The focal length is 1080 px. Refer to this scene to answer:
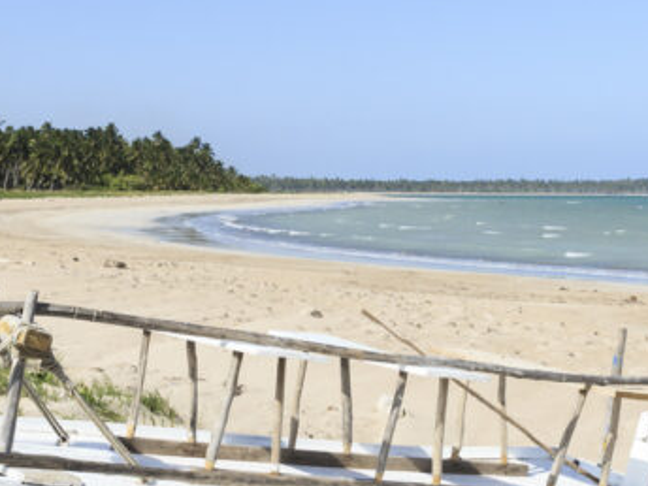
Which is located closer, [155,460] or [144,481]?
[144,481]

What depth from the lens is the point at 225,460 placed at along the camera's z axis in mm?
7289

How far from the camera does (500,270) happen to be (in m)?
34.3

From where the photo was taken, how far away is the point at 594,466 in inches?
322

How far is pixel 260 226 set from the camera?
203 ft

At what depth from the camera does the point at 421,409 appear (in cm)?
1171

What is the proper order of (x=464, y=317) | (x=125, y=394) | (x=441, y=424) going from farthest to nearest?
(x=464, y=317), (x=125, y=394), (x=441, y=424)

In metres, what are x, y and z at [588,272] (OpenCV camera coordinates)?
(8.43, 0.95, 34.78)

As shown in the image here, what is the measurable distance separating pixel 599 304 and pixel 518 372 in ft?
57.8

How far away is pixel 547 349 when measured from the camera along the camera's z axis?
52.1 ft

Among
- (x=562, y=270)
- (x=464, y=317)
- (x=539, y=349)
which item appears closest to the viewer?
(x=539, y=349)

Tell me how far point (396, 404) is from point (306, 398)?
545 centimetres

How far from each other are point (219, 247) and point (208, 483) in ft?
113

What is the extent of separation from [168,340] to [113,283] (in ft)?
22.7

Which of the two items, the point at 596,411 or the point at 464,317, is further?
the point at 464,317

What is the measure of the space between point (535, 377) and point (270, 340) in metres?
1.65

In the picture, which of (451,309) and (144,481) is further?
(451,309)

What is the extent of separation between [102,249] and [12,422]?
2957cm

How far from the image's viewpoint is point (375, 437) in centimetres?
1068

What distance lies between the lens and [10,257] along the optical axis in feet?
89.2

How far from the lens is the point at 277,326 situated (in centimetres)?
1629

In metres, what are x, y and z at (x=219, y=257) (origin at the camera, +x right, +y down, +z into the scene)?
(-3.34, 0.46, 34.14)

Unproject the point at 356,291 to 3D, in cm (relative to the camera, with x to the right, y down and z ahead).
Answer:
(71, 106, 2373)
